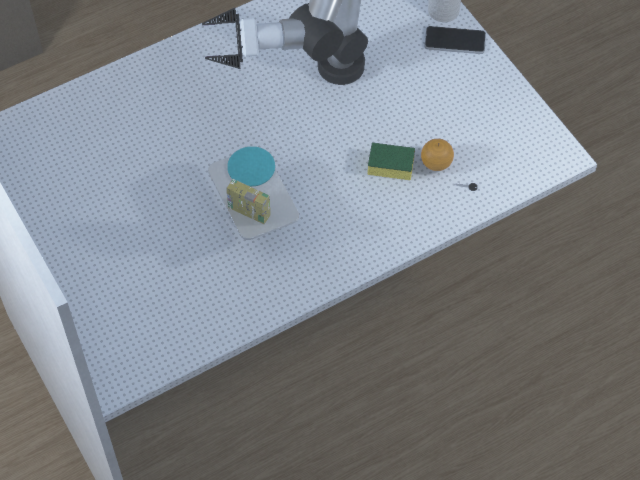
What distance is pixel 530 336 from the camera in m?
3.92

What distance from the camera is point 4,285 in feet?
11.46

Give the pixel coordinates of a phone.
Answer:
(455, 40)

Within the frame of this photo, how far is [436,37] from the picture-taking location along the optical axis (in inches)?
132.95

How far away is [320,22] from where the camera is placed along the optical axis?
292.8cm

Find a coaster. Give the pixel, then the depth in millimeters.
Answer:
(251, 166), 3079 millimeters

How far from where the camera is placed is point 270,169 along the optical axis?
3.07 metres

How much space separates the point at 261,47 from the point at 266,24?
0.05 metres

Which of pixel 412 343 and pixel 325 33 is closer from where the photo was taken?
pixel 325 33

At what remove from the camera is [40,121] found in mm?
3261

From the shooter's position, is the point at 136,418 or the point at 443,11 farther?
the point at 136,418

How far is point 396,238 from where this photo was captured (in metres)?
3.09

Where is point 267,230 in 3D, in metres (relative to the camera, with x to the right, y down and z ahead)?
(-0.110, -0.020, 2.997)

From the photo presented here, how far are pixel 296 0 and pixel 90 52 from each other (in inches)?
47.23

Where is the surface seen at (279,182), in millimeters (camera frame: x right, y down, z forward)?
(-87, -123, 3061)

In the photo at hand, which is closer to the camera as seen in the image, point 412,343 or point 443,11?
point 443,11

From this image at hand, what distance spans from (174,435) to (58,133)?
3.103 feet

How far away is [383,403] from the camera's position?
3.81 metres

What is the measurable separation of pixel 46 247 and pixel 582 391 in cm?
154.7
